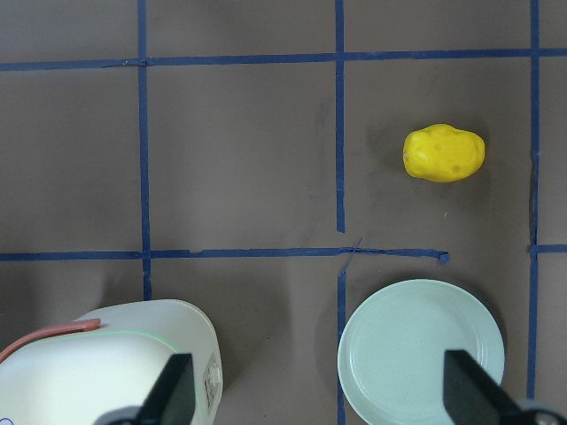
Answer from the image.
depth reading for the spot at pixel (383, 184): 506 mm
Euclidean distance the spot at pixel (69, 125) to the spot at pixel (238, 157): 216 mm
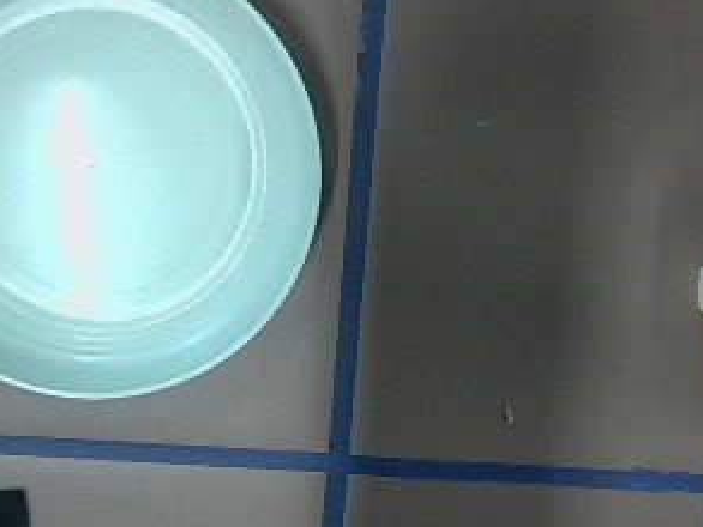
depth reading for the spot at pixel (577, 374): 510 mm
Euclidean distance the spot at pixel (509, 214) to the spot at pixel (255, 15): 141 mm
